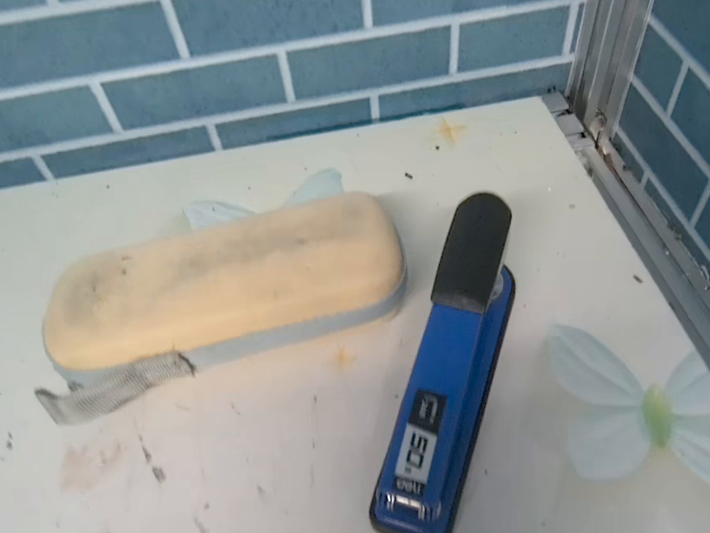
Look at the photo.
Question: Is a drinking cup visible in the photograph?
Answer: No, there is none.

Question: Camera-to-blue stapler at (453, 390) range (m)?
Answer: 0.231 metres

Question: Next: overall length of the tan zip case at (225, 283). In m, please.
Answer: 0.180 metres

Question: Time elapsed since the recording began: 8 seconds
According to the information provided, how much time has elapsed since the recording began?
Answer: 8 seconds

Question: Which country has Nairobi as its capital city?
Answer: Nairobi is the capital city of Kenya.

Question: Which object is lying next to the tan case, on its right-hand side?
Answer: A blue and black stapler

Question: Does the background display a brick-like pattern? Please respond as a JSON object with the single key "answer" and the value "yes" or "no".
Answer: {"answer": "yes"}

Question: How wide does the hand have to open to take the tan zip case at (225, 283) (m)?
Answer: 0.070 metres

